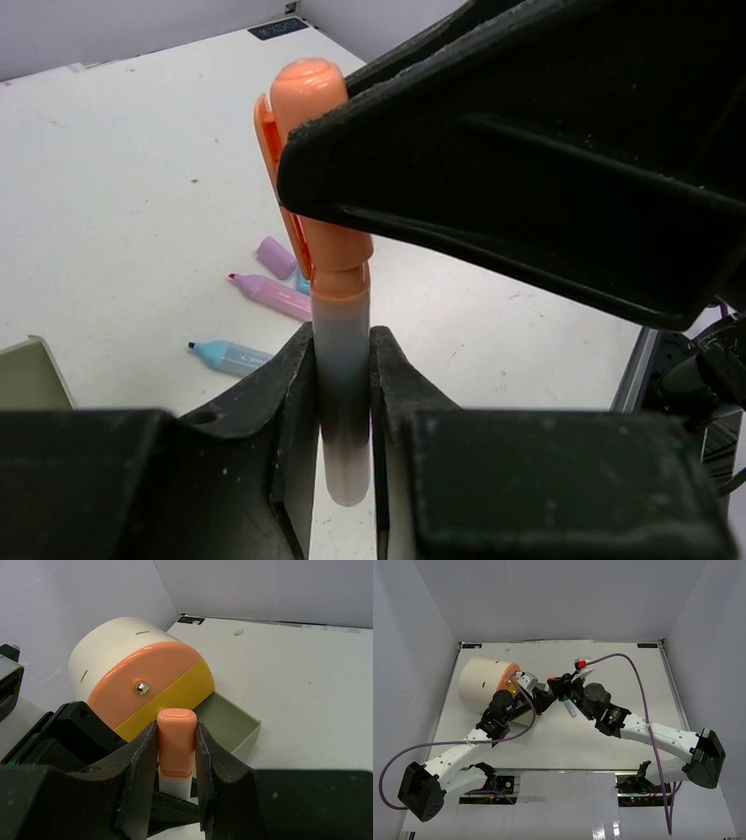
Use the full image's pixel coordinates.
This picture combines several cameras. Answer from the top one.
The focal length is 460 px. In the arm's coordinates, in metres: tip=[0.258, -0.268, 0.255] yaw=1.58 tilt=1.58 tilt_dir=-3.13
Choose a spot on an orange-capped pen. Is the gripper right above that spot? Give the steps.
Orange-capped pen: at (312, 98)
Spot straight below the gripper: (347, 335)
Offset right in the image ≈ -0.026 m
Offset up in the image ≈ -0.002 m
Image right, in the arm's axes = (cos(yaw), sin(yaw)) = (cos(1.58), sin(1.58)) = (-0.009, 1.000)
Image up, in the arm's axes = (-sin(yaw), cos(yaw)) = (-1.000, -0.009)
Move = offset right × image right + offset up × image up = -0.026 × (-0.009, 1.000) + (-0.002) × (-1.000, -0.009) = (0.002, -0.026) m
New position = tip + move = (0.258, -0.268) + (0.002, -0.026) = (0.260, -0.294) m
Distance to move = √(0.002² + (-0.026)²) = 0.026 m
Lined up (within 0.02 m)? 0.026 ≥ 0.02, so no
